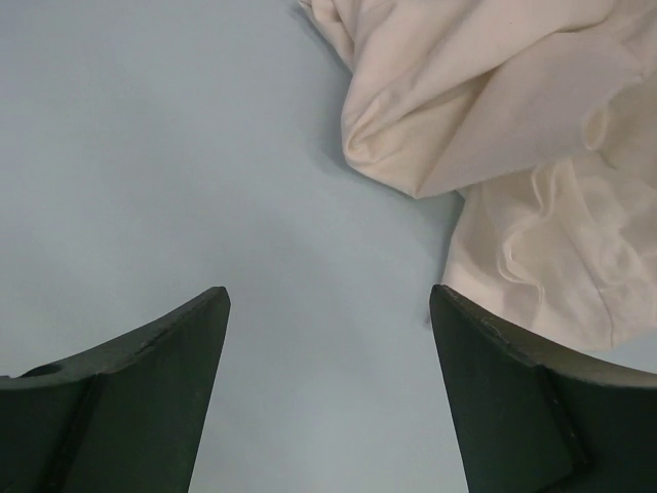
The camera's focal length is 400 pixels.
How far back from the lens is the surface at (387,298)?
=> 282 mm
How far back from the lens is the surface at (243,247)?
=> 282 mm
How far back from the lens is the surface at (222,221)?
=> 285 mm
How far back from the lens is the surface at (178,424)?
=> 103 mm
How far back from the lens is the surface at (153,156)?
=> 290 mm
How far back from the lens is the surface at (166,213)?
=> 284 mm
